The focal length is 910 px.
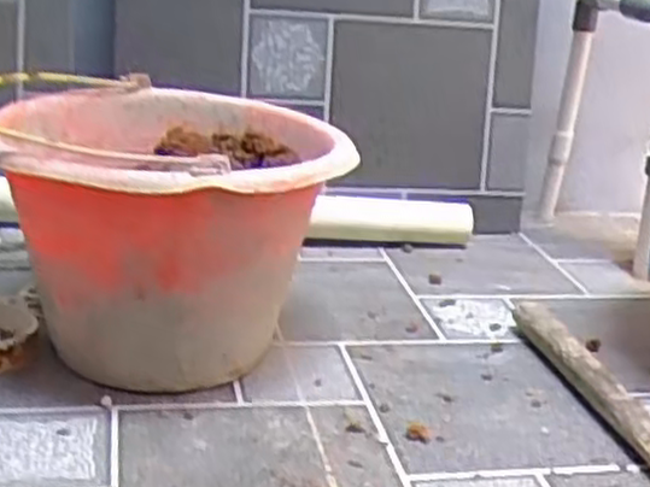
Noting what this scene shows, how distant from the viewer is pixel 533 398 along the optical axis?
764 mm

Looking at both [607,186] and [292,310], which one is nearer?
[292,310]

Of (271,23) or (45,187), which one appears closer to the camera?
(45,187)

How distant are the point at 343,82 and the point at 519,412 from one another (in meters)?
0.512

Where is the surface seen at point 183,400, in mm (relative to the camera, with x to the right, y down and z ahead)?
(-111, 123, 714)

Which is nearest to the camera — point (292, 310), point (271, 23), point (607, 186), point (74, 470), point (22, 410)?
point (74, 470)

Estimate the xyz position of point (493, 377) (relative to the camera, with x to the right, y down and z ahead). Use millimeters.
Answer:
(145, 116, 794)

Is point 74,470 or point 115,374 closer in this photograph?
point 74,470

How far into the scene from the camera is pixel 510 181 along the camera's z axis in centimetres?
112.2

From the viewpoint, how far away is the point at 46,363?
0.745m

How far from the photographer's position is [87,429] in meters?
0.663

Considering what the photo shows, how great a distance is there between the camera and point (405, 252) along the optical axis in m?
1.033

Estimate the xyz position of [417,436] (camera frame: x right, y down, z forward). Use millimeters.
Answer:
(70, 146, 691)

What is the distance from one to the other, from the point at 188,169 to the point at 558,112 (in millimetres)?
732

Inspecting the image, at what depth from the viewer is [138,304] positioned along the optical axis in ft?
2.237

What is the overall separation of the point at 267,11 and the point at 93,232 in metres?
0.465

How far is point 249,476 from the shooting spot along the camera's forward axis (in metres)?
0.632

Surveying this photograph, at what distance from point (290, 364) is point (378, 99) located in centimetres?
45.9

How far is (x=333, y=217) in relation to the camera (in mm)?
1044

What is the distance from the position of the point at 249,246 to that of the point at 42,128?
24.1 cm

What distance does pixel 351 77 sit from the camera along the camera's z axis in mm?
1105

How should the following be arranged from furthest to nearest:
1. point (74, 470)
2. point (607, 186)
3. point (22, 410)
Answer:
point (607, 186) → point (22, 410) → point (74, 470)

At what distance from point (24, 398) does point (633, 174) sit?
851mm
